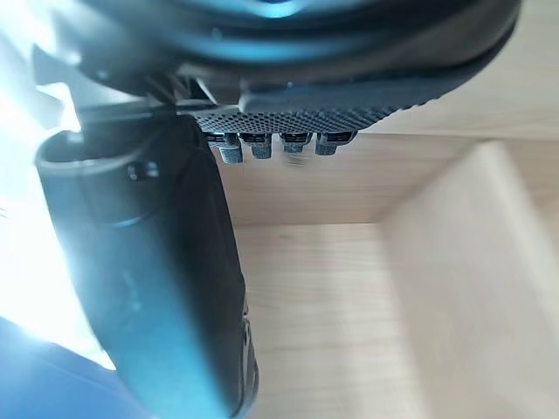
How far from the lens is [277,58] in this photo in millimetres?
49

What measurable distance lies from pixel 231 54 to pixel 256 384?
0.293 ft

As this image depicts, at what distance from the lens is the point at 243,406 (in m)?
0.074

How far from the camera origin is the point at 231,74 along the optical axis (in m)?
0.050

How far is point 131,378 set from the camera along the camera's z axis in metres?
0.061

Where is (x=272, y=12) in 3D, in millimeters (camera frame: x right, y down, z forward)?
(-2, -33, 44)

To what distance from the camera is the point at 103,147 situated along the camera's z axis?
4.2 centimetres

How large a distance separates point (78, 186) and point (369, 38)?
55mm

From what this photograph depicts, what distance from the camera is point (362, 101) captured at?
62 millimetres

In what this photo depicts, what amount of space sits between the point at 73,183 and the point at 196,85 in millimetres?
27

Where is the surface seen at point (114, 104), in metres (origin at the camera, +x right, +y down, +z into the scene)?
(-0.030, -0.019, 0.046)

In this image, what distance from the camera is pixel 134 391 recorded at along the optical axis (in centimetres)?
6.3

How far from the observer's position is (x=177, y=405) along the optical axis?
6.5cm

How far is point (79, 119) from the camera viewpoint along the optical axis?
0.046 metres

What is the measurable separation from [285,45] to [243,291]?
0.188 ft

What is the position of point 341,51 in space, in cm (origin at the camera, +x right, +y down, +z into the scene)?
(1.1, -3.0, 4.9)

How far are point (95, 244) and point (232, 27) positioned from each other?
1.72 inches

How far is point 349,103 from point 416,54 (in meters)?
0.016
